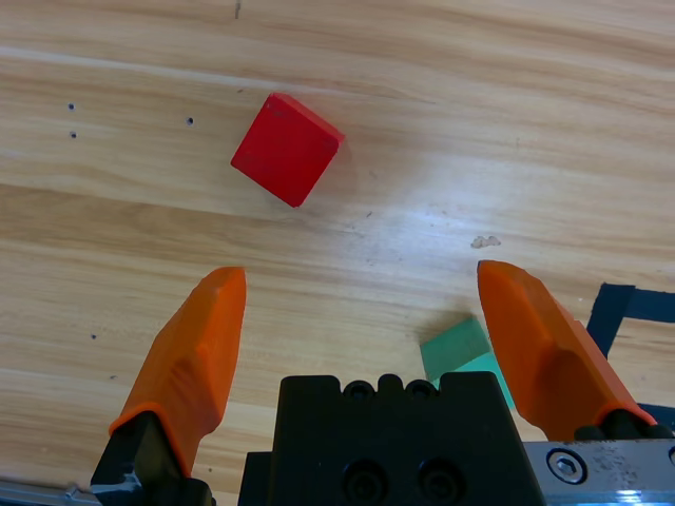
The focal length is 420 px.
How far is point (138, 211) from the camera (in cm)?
25.4
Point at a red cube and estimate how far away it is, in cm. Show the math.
Pixel: (289, 147)
Opposite edges: (251, 125), (322, 172)
Span in pixels = √((322 − 251)² + (172 − 125)²) = 85 px
Physical span ≈ 3.9 cm
Depth = focal length × physical span ÷ span in pixels = 420 × 3.9 ÷ 85 = 19.3 cm
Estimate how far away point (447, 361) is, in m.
0.243
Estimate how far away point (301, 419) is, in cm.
7.1
